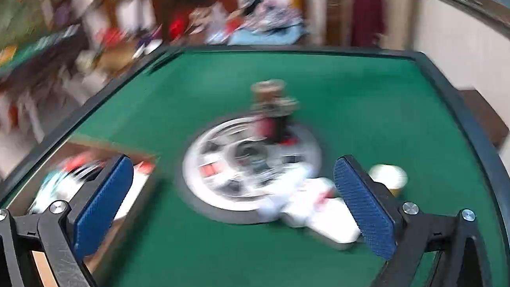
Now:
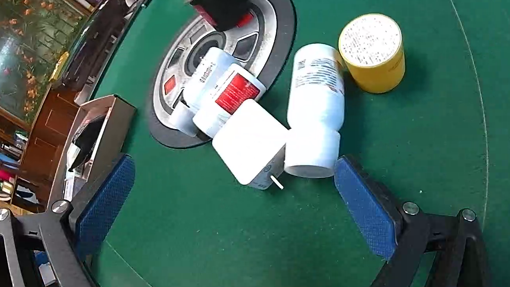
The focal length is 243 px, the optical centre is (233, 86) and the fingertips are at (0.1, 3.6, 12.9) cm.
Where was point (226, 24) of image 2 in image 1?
[276, 140]
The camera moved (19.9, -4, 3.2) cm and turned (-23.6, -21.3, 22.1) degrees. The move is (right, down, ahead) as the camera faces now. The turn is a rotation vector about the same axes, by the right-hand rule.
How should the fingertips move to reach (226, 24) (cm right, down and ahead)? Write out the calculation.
In image 1: (276, 140)
Lens distortion: small
Without the rotation = (276, 140) rotated by (23.6, 21.3, -22.1) degrees = (381, -4)
Disparity in x = 381 - 226 = 155 px
Pixels from centre = 381 - 233 = 148 px
Depth = (focal length · move right - pixels from centre · move ahead) / disparity = (243 · 19.9 - 148 · 3.2) / 155 = (4835.7 - 473.6) / 155 = 4362.1 / 155 = 28.1 cm
Right of the camera = (x - centre x) · depth / focal length = (226 - 233) · 28.1 / 243 = -0.8 cm
Down from the camera = (y - centre y) · depth / focal length = (24 - 86) · 28.1 / 243 = -7.2 cm
From the fingertips = (right, down, depth) - fingertips = (-0.8, -7.2, 28.1) - (0.1, 3.6, 12.9) = (-0.9, -10.8, 15.2) cm
Is that point where the fingertips would close? no
